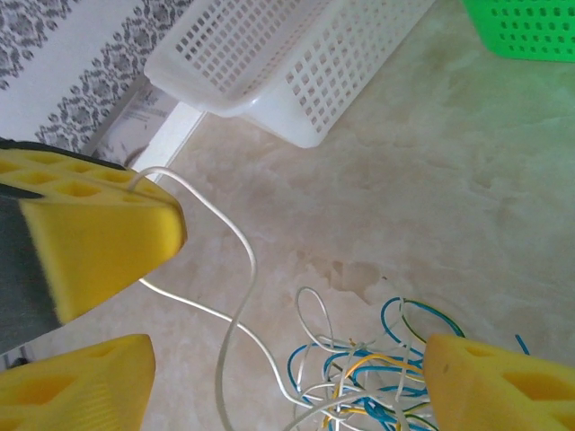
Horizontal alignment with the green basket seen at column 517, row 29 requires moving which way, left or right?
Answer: right
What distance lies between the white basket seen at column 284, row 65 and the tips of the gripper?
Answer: 205 mm
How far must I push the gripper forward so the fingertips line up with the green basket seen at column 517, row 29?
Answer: 190 mm
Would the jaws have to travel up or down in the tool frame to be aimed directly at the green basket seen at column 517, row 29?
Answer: up
